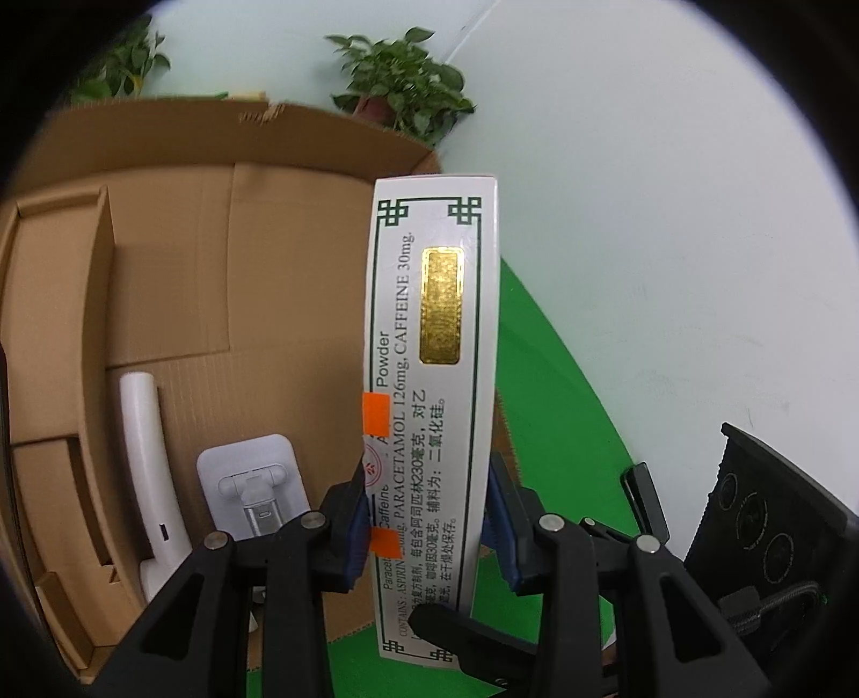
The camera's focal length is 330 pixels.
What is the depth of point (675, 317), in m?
0.430
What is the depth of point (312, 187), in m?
0.264
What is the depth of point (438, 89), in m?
0.606
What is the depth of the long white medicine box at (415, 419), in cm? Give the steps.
Actual size ≈ 3.5 cm
Endpoints: (364, 418), (490, 422)
Apparent size = √((490 - 364)² + (422 - 418)²) = 126 px
Distance from the camera = focal length · actual size / apparent size = 330 · 3.5 / 126 = 9.2 cm
